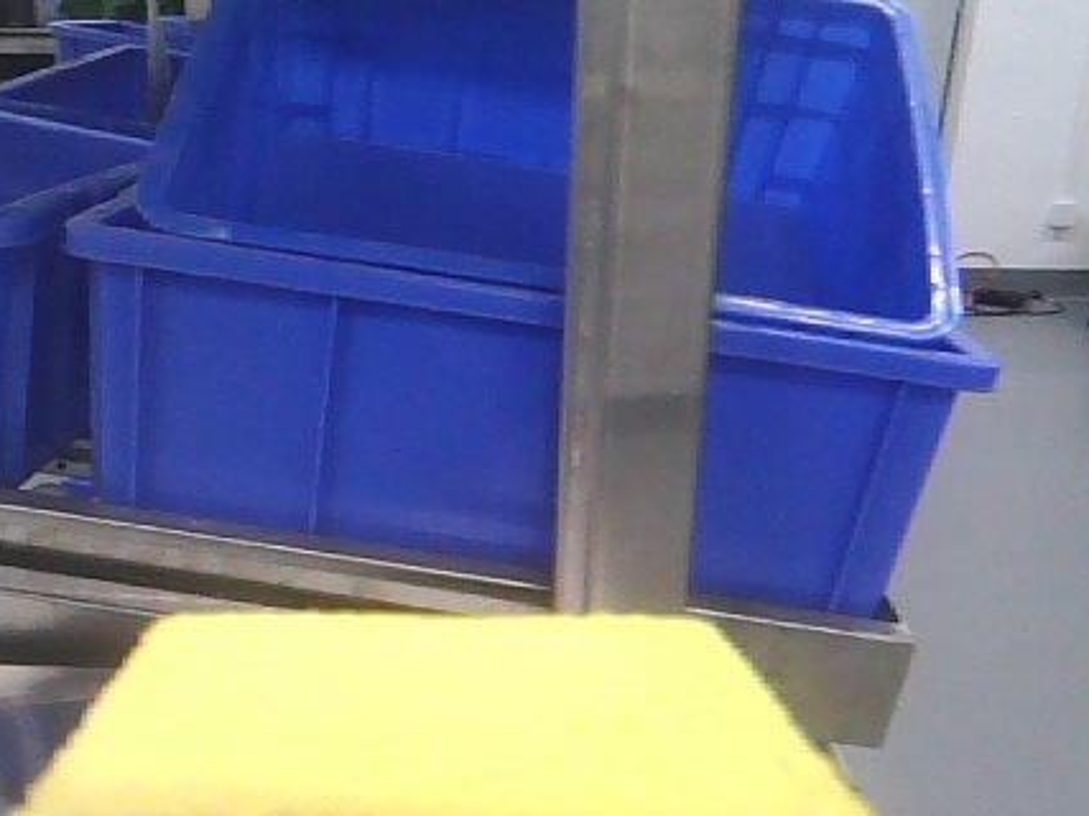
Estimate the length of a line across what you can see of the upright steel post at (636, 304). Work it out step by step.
Real size: about 6.3 cm
Opposite edges: (566, 302), (709, 308)
Size in pixels = sqrt((709 - 566)^2 + (308 - 302)^2) = 143 px
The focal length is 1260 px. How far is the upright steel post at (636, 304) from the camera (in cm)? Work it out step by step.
Depth = focal length * real size / size in pixels = 1260 * 6.3 / 143 = 55.5 cm
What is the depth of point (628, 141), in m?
0.532
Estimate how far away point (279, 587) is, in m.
0.673
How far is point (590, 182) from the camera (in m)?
0.538
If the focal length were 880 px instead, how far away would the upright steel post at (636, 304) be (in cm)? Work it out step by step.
Depth = focal length * real size / size in pixels = 880 * 6.3 / 143 = 38.8 cm
